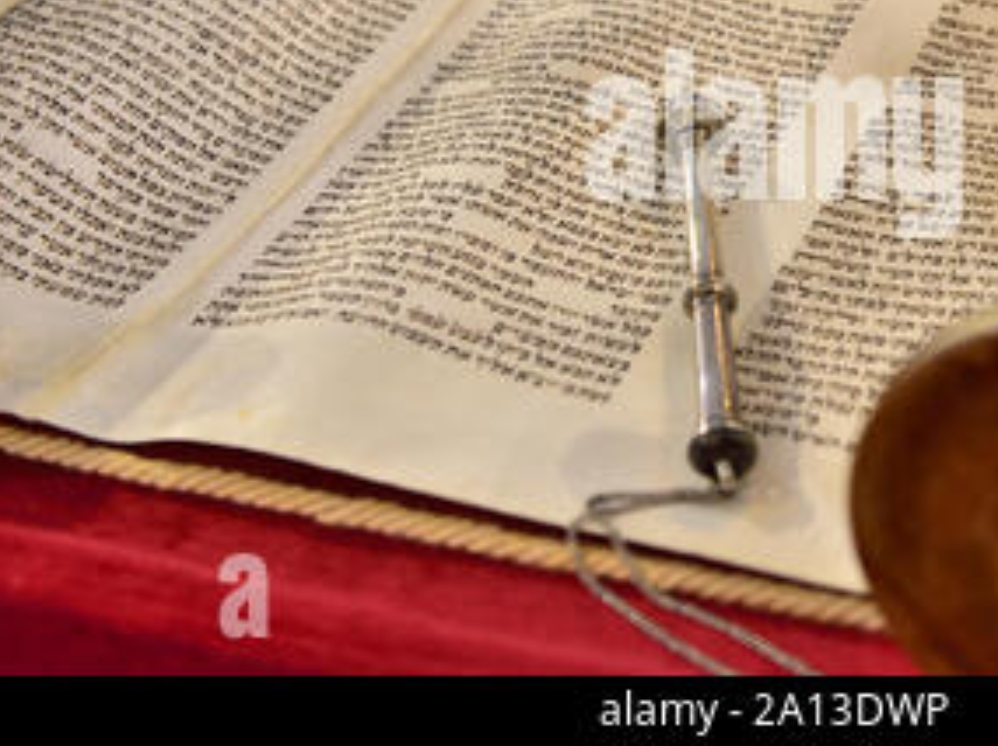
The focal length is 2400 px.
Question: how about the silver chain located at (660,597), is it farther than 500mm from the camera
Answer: yes

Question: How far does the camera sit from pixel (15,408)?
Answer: I'd estimate 742mm.

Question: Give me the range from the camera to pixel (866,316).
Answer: About 745mm from the camera.

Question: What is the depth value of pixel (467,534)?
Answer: Pixel (467,534) sits about 694mm away.

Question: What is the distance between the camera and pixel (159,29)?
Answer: The depth is 868mm.

